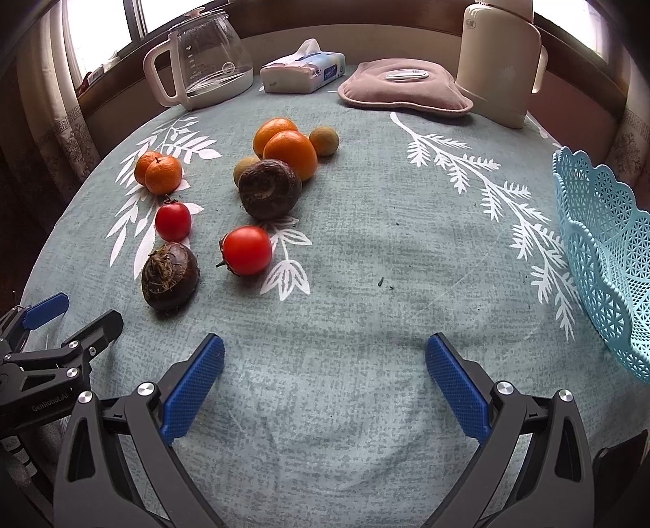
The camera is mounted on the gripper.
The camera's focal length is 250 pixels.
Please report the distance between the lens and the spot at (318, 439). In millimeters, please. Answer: 87 mm.
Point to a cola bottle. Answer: No cola bottle visible.
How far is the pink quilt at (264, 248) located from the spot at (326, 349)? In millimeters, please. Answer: Not in the image.
